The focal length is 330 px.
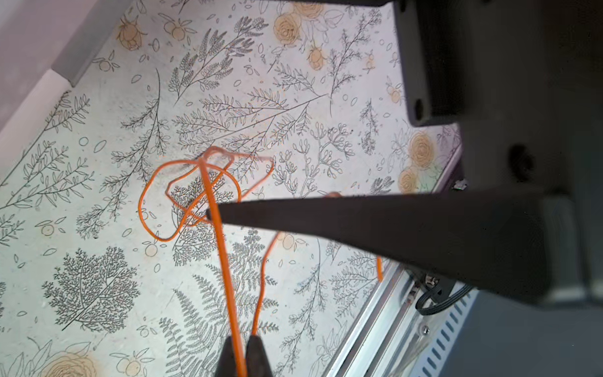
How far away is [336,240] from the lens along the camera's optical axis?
0.08 metres

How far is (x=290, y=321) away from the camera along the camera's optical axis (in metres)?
0.31

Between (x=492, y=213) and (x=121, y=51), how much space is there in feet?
0.83

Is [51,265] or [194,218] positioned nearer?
[51,265]

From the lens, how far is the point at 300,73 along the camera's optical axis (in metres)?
0.31

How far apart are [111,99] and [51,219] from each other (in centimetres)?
9.0

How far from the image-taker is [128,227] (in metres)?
0.23

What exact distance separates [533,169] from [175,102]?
236mm

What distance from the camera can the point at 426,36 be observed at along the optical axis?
12.1 cm

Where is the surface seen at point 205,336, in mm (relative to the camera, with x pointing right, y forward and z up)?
(-80, 269, -112)

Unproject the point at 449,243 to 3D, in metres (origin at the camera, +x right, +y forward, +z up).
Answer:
(0.029, 0.076, -0.010)

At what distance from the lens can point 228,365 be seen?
0.264 feet

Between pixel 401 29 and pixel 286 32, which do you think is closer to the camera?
pixel 401 29

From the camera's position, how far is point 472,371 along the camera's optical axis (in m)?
0.45

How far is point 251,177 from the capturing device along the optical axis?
289mm

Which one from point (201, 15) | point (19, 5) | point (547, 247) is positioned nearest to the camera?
point (547, 247)

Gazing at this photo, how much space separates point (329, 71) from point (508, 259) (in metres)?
0.29
